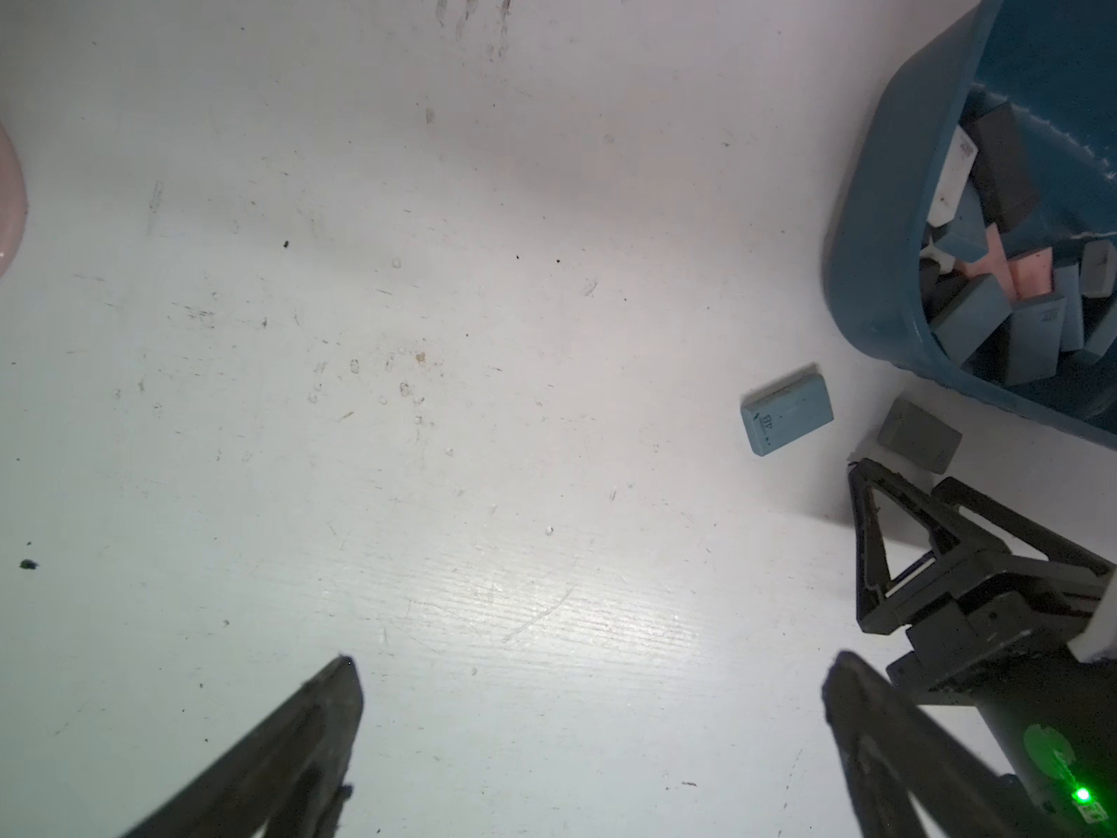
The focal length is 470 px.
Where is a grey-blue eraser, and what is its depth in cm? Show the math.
Position in the image: (1039, 315)
Endpoints: (1027, 382), (1038, 296)
Span in pixels = sqrt((1038 - 1027)**2 + (382 - 296)**2) = 87 px
Physical span ~ 4.5 cm
Depth = focal length * physical span / span in pixels = 470 * 4.5 / 87 = 24.3 cm
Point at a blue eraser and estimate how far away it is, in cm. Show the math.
Position in the image: (793, 411)
Endpoints: (747, 433), (828, 394)
Span in pixels = sqrt((828 - 747)**2 + (433 - 394)**2) = 90 px
Physical span ~ 4.7 cm
Depth = focal length * physical span / span in pixels = 470 * 4.7 / 90 = 24.5 cm
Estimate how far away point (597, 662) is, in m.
0.250
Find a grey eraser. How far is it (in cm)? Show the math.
Position in the image: (914, 434)
Endpoints: (907, 458), (931, 414)
Span in pixels = sqrt((931 - 907)**2 + (458 - 414)**2) = 50 px
Physical span ~ 2.7 cm
Depth = focal length * physical span / span in pixels = 470 * 2.7 / 50 = 25.4 cm
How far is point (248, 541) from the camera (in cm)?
20.5
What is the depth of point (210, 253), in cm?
18.6
